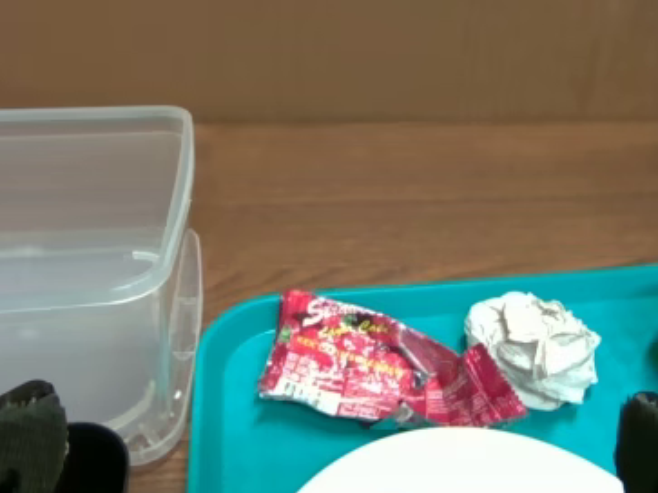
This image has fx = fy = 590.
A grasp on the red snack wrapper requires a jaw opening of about 4.8 cm.
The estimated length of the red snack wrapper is 12.6 cm.
